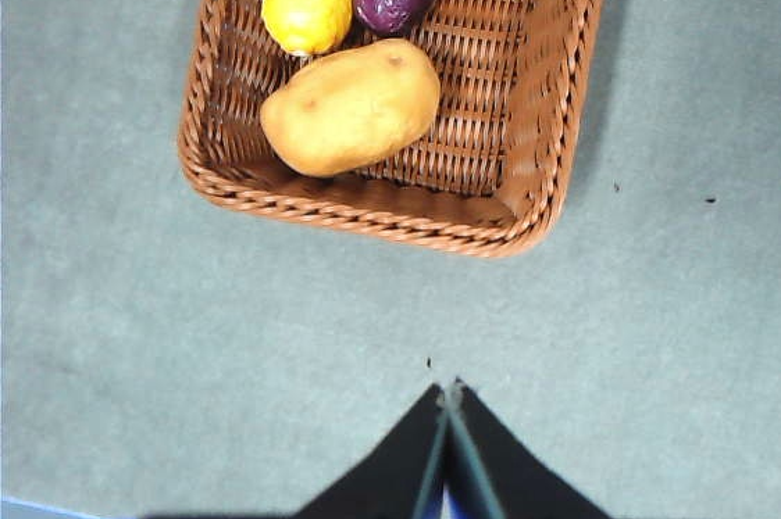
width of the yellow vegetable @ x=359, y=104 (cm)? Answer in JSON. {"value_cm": 5.4}
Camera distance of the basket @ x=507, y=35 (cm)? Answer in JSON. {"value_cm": 36.1}
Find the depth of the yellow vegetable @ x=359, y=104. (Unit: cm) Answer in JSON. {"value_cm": 30.5}
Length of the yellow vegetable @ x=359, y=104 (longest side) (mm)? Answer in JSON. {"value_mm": 92}
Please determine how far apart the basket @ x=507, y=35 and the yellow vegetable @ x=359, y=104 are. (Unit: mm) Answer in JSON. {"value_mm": 110}
